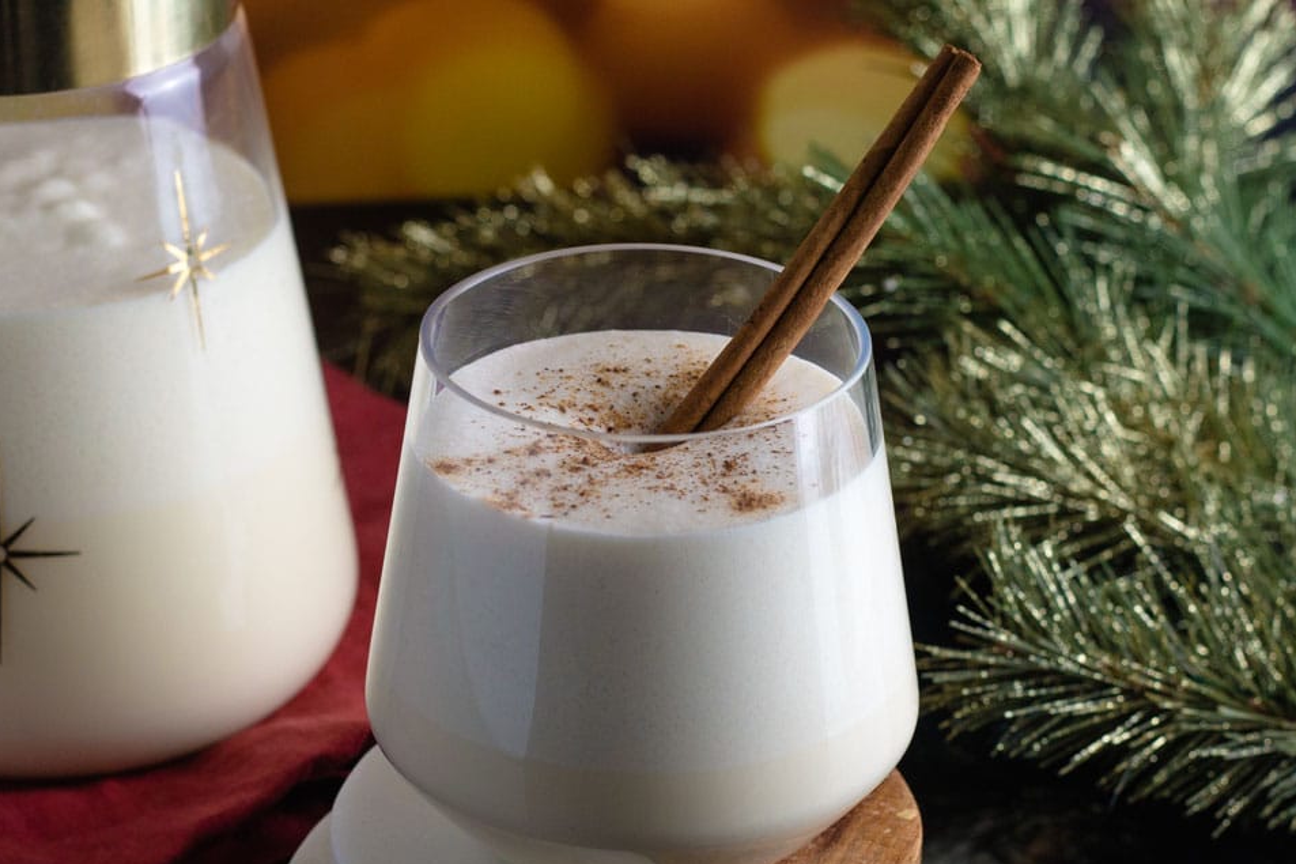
* **the glass rim long side:** 3 inches
* **the glass of eggnog at pixel x=641, y=578 range from camera:** 19 inches
